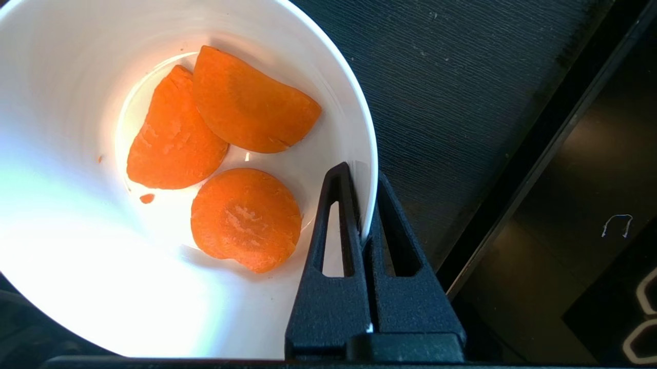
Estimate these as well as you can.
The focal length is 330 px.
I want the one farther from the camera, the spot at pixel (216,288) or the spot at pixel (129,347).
the spot at pixel (216,288)

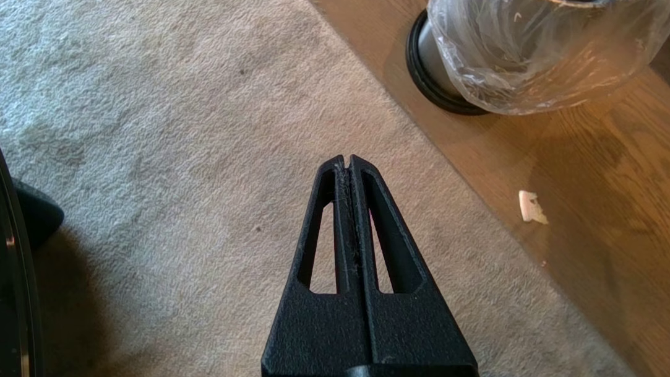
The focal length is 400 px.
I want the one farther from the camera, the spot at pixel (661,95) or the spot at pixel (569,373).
the spot at pixel (661,95)

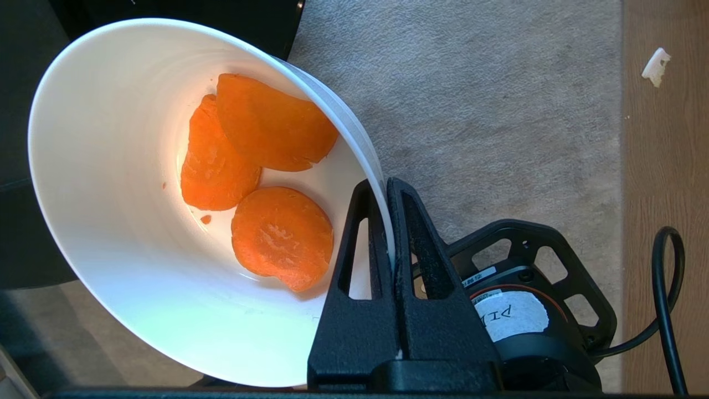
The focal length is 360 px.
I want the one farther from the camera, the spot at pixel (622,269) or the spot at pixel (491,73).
the spot at pixel (622,269)

